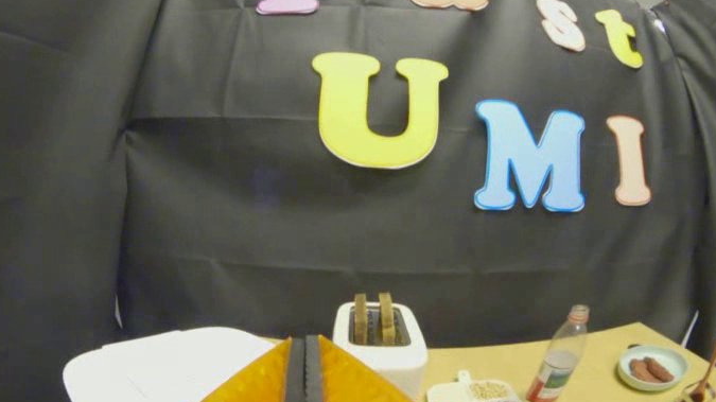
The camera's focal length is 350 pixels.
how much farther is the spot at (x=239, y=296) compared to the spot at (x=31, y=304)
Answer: The spot at (x=239, y=296) is farther by 0.351 m.
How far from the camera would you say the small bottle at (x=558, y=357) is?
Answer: Around 0.386 m.
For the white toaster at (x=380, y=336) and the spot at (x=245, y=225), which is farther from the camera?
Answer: The spot at (x=245, y=225), I'd say.
